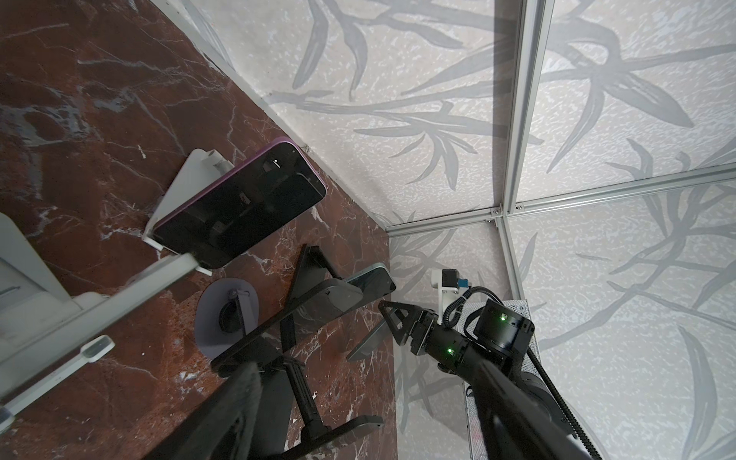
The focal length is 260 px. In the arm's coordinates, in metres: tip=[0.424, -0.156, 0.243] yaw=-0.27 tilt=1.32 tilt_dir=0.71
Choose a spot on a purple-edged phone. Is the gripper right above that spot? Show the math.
Purple-edged phone: pixel (239, 207)
Spot straight below the gripper: (63, 376)
Error right in the picture: about 0.039 m
Error up in the picture: about 0.125 m
Picture right, in the arm's axes = (cos(yaw), sin(yaw)) = (cos(-0.27), sin(-0.27)) = (0.964, -0.267)
Picture up, in the arm's axes = (-sin(yaw), cos(yaw)) = (0.267, 0.964)
Move = error right * picture right + error up * picture up = 0.039 * (0.964, -0.267) + 0.125 * (0.267, 0.964) = (0.071, 0.110) m
Target = tip + move = (0.424, -0.156) + (0.071, 0.110) = (0.495, -0.046) m
Length of the move = sqrt(0.071^2 + 0.110^2) = 0.131 m
Lined up (within 0.02 m)? 0.131 >= 0.02, so no
